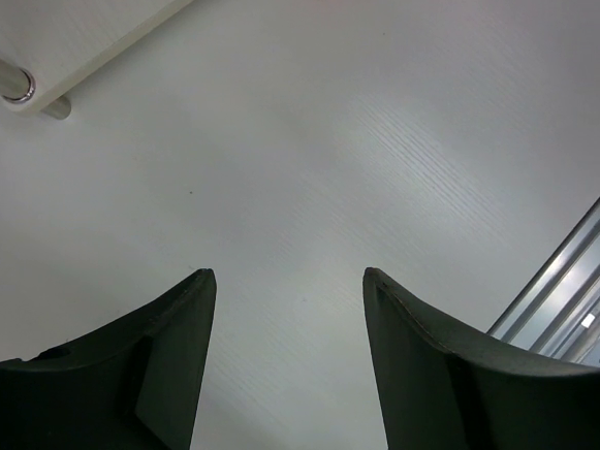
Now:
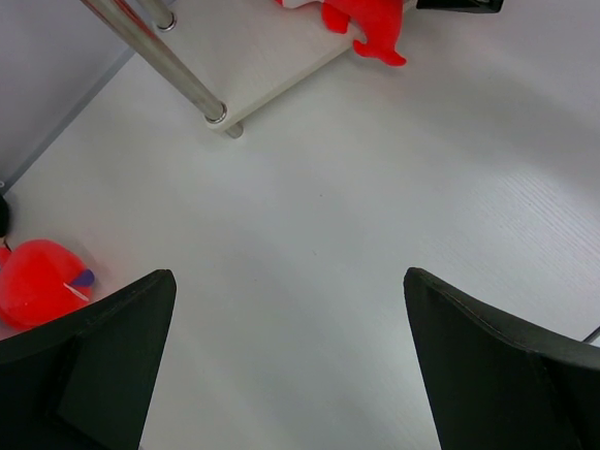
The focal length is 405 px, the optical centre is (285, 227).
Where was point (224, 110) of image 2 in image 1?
[31, 83]
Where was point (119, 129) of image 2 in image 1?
out of view
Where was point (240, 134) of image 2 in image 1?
[67, 112]
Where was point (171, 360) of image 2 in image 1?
hidden
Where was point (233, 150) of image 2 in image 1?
[60, 135]
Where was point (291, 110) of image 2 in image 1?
[138, 77]
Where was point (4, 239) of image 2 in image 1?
out of view
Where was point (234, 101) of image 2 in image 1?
[45, 69]
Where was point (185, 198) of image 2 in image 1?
out of view
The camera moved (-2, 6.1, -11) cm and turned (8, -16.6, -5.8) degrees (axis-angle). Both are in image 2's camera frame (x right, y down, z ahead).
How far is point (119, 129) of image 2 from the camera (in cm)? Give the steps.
In image 1: out of view, so can't triangulate
Depth: about 61.9 cm
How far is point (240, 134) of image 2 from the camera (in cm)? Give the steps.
In image 1: (67, 112)
Lens distortion: small
Corrected for the turn = (67, 112) rotated by (-8, 16.6, 5.8) degrees = (213, 166)
Parallax in y = 166 - 134 = 32 px
Pixels from centre = 166 - 227 = -61 px
Depth = (focal length * move down - pixels from centre * move ahead) / parallax = (405 * 6.1 - (-61) * (-11)) / 32 = (2470.5 - 671) / 32 = 1799.5 / 32 = 56.2 cm
